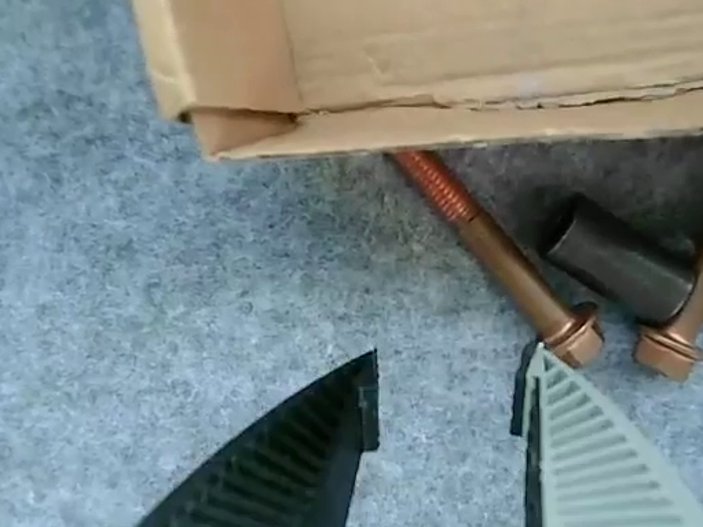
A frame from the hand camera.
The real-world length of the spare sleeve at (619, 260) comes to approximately 4 cm.
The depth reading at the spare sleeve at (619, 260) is 14 cm.
